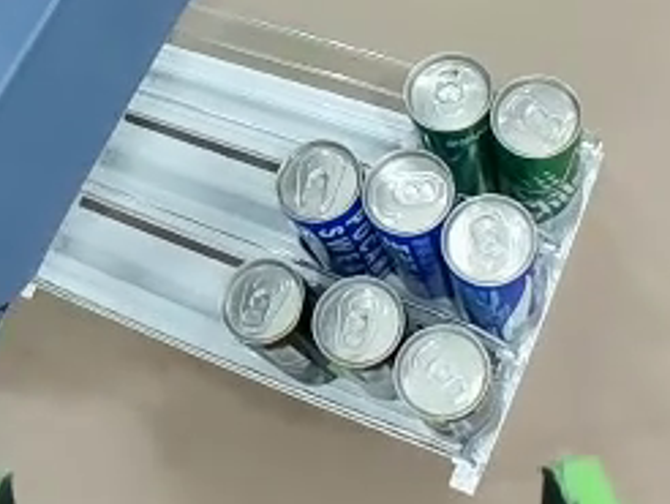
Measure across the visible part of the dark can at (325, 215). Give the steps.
Physical size ≈ 3.8 cm
Opposite edges: (294, 225), (359, 205)
Size in pixels = √((359 − 294)² + (225 − 205)²) = 68 px
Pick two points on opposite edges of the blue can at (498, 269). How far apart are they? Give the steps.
Physical size ≈ 4.5 cm
Opposite edges: (450, 269), (535, 269)
Size in pixels = 535 − 450 = 85 px
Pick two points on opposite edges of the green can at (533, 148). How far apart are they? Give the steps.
Physical size ≈ 4.6 cm
Opposite edges: (497, 148), (578, 148)
Size in pixels = 578 − 497 = 81 px
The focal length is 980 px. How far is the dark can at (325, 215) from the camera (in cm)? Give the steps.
Depth = focal length × physical size / size in pixels = 980 × 3.8 / 68 = 54.8 cm
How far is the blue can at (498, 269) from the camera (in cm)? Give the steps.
Depth = focal length × physical size / size in pixels = 980 × 4.5 / 85 = 51.9 cm
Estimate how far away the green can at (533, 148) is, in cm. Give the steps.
Depth = focal length × physical size / size in pixels = 980 × 4.6 / 81 = 55.7 cm
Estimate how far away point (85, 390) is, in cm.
69.3
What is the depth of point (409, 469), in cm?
61.4
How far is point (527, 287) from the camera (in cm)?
56.4
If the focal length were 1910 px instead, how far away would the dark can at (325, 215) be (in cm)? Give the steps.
Depth = focal length × physical size / size in pixels = 1910 × 3.8 / 68 = 106.7 cm
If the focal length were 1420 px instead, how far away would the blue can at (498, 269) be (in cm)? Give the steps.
Depth = focal length × physical size / size in pixels = 1420 × 4.5 / 85 = 75.2 cm
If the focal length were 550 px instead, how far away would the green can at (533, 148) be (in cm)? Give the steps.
Depth = focal length × physical size / size in pixels = 550 × 4.6 / 81 = 31.2 cm
